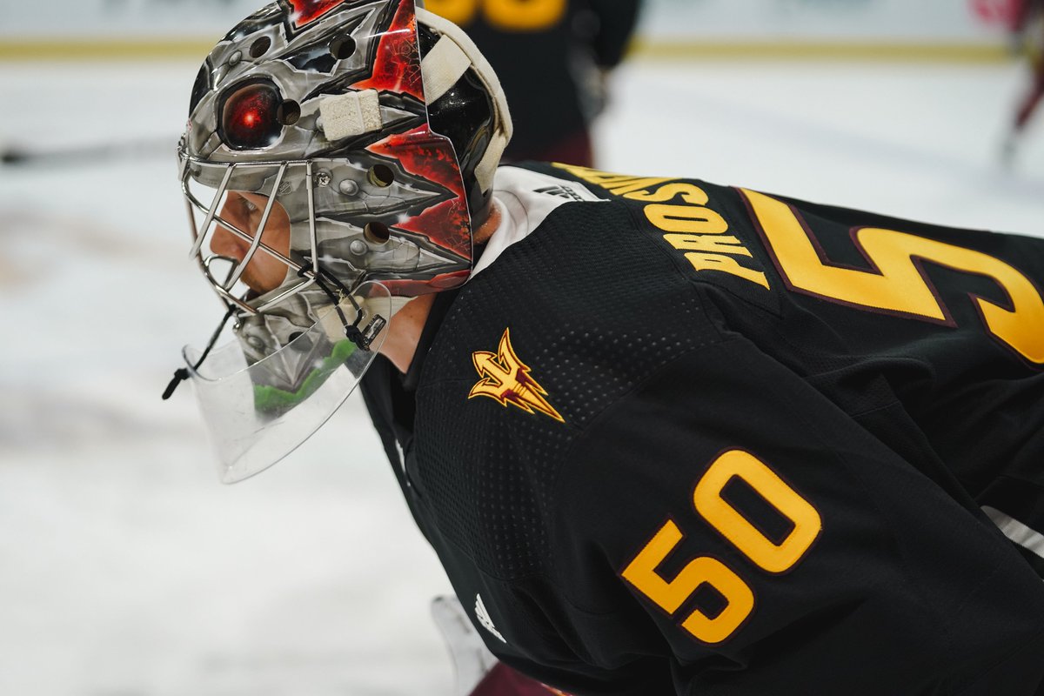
more remote of the clear plastic visor @ column 285, row 383 and the gold number on sleeve @ column 731, row 533:
The clear plastic visor
depth to the player name on jersey @ column 682, row 220:
1.38 metres
